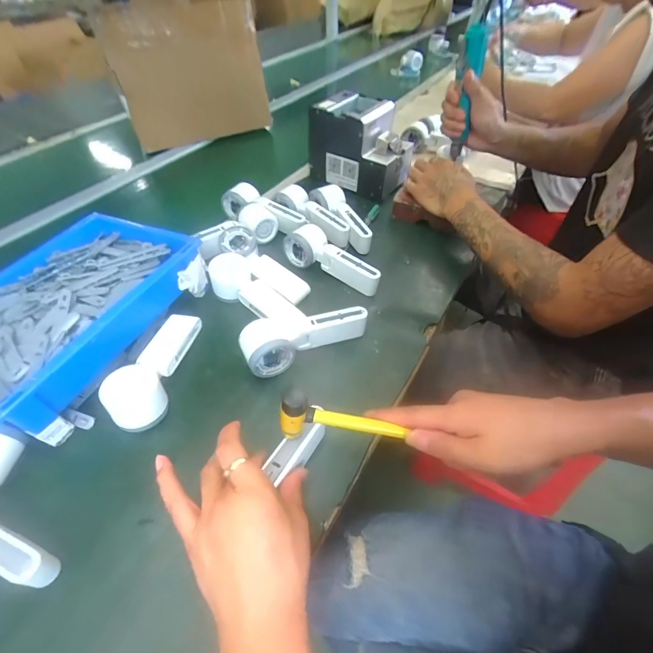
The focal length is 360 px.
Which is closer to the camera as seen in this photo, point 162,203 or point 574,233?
point 574,233

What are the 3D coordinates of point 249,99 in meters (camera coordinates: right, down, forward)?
(-0.223, -0.661, 1.035)

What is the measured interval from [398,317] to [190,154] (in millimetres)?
784

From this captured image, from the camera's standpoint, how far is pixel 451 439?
1.024 ft

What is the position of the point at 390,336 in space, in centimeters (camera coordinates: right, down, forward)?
(8.9, 1.3, 49.4)

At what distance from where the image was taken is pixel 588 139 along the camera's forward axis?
0.689m

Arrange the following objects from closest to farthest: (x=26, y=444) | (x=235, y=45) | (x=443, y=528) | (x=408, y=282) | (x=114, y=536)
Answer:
(x=114, y=536)
(x=26, y=444)
(x=443, y=528)
(x=408, y=282)
(x=235, y=45)

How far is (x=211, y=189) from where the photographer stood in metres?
1.054

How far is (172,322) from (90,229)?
0.717 ft

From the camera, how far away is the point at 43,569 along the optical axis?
1.024 feet

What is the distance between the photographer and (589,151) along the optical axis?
2.296 ft

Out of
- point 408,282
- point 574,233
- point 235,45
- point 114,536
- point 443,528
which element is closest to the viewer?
point 114,536

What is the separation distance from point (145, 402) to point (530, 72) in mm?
1782

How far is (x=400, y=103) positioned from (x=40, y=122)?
1.077m

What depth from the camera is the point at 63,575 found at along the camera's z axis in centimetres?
31.6

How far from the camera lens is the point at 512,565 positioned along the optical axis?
0.397 m

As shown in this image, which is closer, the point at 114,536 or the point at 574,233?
the point at 114,536

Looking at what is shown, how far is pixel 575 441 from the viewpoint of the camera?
0.296 m

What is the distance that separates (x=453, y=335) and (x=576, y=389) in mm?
216

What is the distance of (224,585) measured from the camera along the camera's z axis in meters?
0.237

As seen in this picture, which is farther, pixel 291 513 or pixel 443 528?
pixel 443 528

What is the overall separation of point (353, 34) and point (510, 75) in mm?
1230

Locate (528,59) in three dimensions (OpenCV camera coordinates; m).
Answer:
(0.834, -1.103, 1.466)
